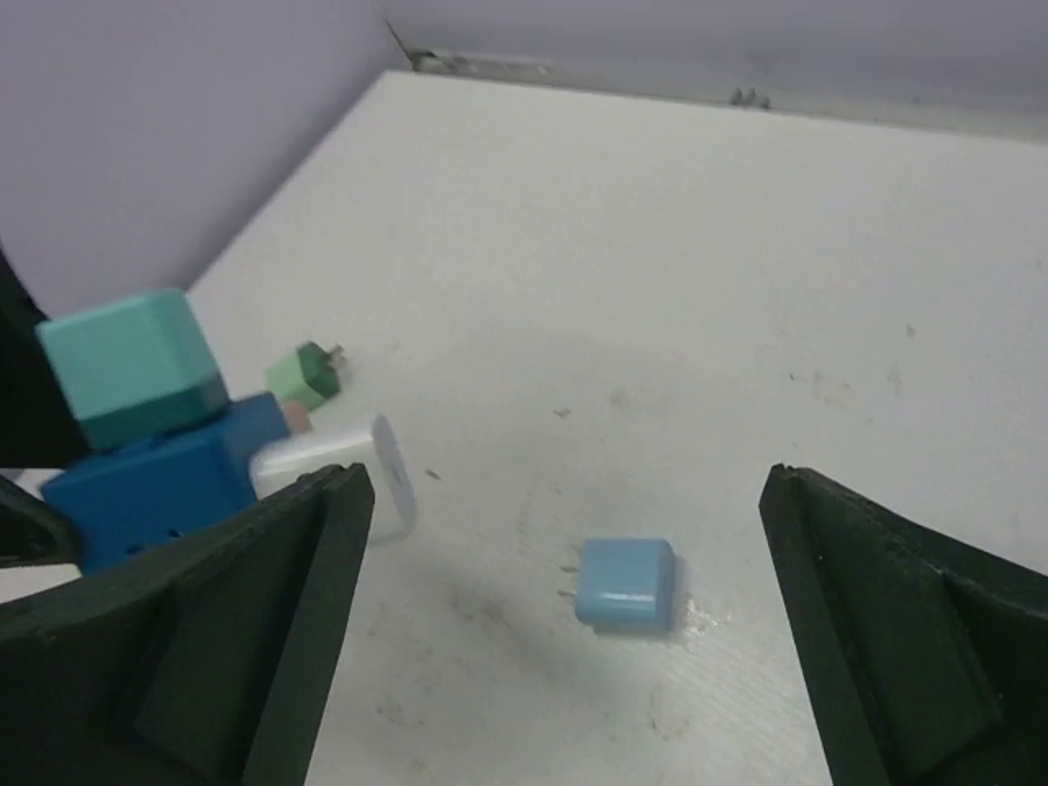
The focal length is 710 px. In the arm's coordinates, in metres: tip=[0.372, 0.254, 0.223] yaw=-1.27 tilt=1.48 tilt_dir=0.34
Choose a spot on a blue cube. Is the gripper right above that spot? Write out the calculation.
Blue cube: at (158, 490)
Spot straight below the gripper: (744, 691)
Error right in the picture: about -0.138 m
Error up in the picture: about 0.027 m
Picture right, in the arm's axes = (cos(yaw), sin(yaw)) = (cos(-1.27), sin(-1.27)) = (0.296, -0.955)
Picture up, in the arm's axes = (-sin(yaw), cos(yaw)) = (0.955, 0.296)
Move = error right * picture right + error up * picture up = -0.138 * (0.296, -0.955) + 0.027 * (0.955, 0.296) = (-0.015, 0.140) m
Target = tip + move = (0.372, 0.254) + (-0.015, 0.140) = (0.357, 0.394) m
Length of the move = sqrt((-0.015)^2 + 0.140^2) = 0.141 m
Lined up (within 0.02 m)? 0.141 >= 0.02, so no
